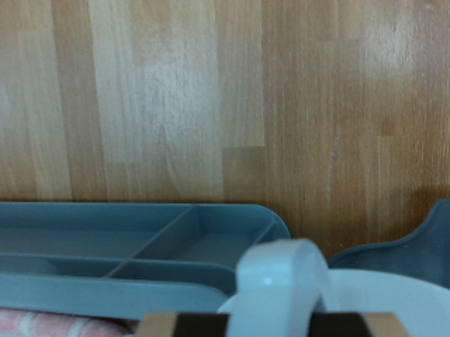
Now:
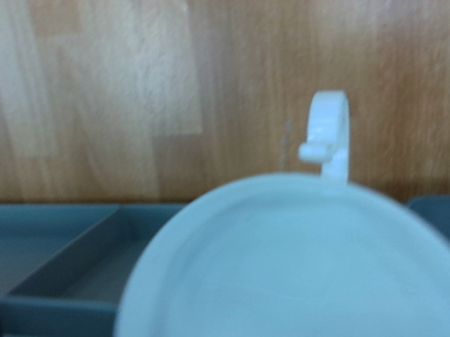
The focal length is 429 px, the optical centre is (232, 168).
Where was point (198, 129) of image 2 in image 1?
[262, 143]
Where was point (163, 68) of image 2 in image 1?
[237, 92]
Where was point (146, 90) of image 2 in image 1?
[221, 110]
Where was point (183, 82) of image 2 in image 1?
[252, 104]
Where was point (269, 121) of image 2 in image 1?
[321, 137]
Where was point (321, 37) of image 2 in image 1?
[367, 71]
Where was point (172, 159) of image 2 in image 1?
[238, 166]
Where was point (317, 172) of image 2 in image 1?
[360, 179]
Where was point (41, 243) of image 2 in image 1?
[125, 233]
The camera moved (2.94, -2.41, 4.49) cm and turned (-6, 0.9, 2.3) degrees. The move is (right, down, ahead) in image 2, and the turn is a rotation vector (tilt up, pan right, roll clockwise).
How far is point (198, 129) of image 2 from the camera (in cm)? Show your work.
In image 1: (262, 143)
Lens distortion: small
Without the rotation = (262, 143) rotated by (6, -0.9, -2.3) degrees = (254, 96)
Disparity in x = 254 - 198 = 56 px
Pixels from centre = 254 - 232 = 22 px
Depth = (focal length · move right - pixels from centre · move ahead) / disparity = (429 · 2.94 - 22 · 4.49) / 56 = (1261.26 - 98.78) / 56 = 1162.48 / 56 = 20.8 cm
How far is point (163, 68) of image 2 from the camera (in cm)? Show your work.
In image 1: (237, 92)
Lens distortion: small
Without the rotation = (237, 92) rotated by (6, -0.9, -2.3) degrees = (226, 45)
Disparity in x = 226 - 163 = 63 px
Pixels from centre = 226 - 232 = -6 px
Depth = (focal length · move right - pixels from centre · move ahead) / disparity = (429 · 2.94 - (-6) · 4.49) / 63 = (1261.26 - (-26.94)) / 63 = 1288.2 / 63 = 20.4 cm
